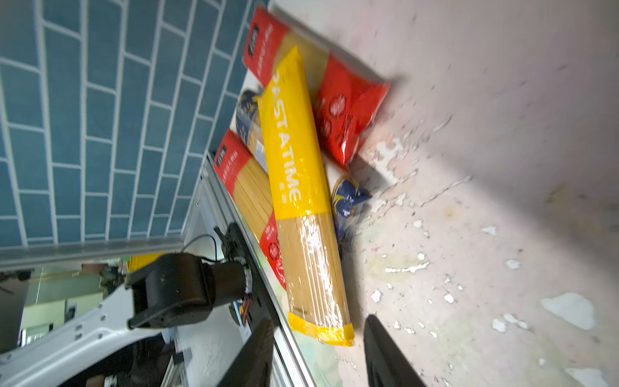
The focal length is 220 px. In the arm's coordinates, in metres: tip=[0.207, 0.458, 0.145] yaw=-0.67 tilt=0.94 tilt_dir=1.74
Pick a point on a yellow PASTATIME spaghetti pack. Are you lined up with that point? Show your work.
Yellow PASTATIME spaghetti pack: pixel (319, 316)
Going straight down, the gripper lands at: (312, 327)
Offset right in the image: about -0.093 m, ignoring height (the point only appears right of the landing spot because of the viewpoint)
Offset up in the image: about -0.045 m, ignoring height (the point only appears above the landing spot because of the viewpoint)
Image right, in the arm's axes = (cos(yaw), sin(yaw)) = (cos(-0.67), sin(-0.67)) = (0.784, -0.621)
Image up, in the arm's axes = (-sin(yaw), cos(yaw)) = (0.621, 0.784)
Move = offset right * image right + offset up * image up = -0.093 * (0.784, -0.621) + (-0.045) * (0.621, 0.784) = (-0.101, 0.022) m
New position = tip + move = (0.207, 0.458) + (-0.101, 0.022) = (0.106, 0.480) m
Distance to move = sqrt((-0.101)^2 + 0.022^2) = 0.103 m
Lined up (within 0.02 m)? 0.103 >= 0.02, so no
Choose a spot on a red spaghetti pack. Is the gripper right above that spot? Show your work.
Red spaghetti pack: pixel (347, 98)
Going straight down, the gripper lands at: (312, 327)
Offset right in the image: about -0.046 m, ignoring height (the point only appears right of the landing spot because of the viewpoint)
Offset up in the image: about 0.153 m
Image right, in the arm's axes = (cos(yaw), sin(yaw)) = (cos(-0.67), sin(-0.67)) = (0.784, -0.621)
Image up, in the arm's axes = (-sin(yaw), cos(yaw)) = (0.621, 0.784)
Move = offset right * image right + offset up * image up = -0.046 * (0.784, -0.621) + 0.153 * (0.621, 0.784) = (0.059, 0.149) m
New position = tip + move = (0.207, 0.458) + (0.059, 0.149) = (0.266, 0.607) m
Distance to move = sqrt(0.059^2 + 0.149^2) = 0.160 m
Lined up (within 0.02 m)? 0.160 >= 0.02, so no
